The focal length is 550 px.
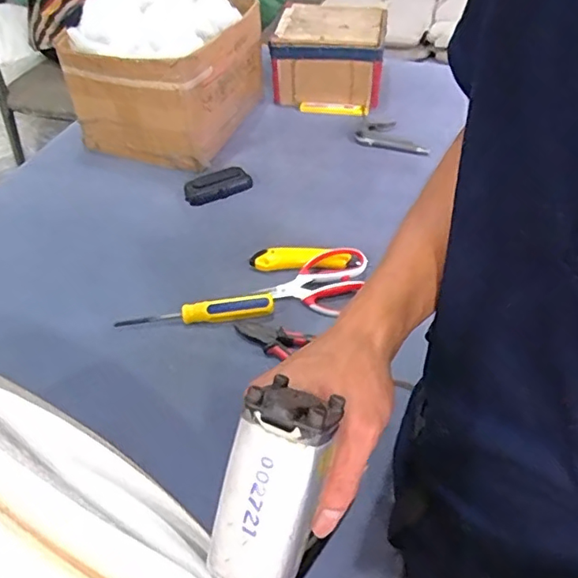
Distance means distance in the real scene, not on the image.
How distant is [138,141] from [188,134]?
118 millimetres

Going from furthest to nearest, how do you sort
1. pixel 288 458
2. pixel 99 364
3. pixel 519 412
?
pixel 99 364 > pixel 519 412 > pixel 288 458

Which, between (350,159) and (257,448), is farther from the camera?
(350,159)

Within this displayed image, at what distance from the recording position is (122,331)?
0.69m

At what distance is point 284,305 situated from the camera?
70.5cm

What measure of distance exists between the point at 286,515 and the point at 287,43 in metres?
0.95

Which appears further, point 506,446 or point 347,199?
point 347,199

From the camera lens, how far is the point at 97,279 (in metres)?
0.77

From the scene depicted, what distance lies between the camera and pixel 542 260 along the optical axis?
10.15 inches

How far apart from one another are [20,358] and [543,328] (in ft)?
1.98

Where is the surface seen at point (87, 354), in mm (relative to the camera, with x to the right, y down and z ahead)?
(-248, 80, 685)

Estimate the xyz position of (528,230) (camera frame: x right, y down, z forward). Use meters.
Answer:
(0.116, -0.028, 0.267)

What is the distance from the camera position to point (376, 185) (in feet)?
3.00

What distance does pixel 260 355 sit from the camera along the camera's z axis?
660 mm

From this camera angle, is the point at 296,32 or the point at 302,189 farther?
the point at 296,32

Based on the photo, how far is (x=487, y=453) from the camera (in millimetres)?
329

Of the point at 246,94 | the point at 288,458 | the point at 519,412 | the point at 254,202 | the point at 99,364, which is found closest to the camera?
the point at 288,458

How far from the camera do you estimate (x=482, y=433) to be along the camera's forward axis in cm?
33.7

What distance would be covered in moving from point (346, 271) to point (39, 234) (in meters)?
0.47

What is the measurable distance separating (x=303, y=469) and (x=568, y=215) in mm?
160

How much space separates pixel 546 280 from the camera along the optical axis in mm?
258

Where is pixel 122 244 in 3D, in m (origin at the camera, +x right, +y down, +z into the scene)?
(-0.249, -0.067, 0.826)

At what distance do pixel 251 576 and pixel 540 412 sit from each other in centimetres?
16.4
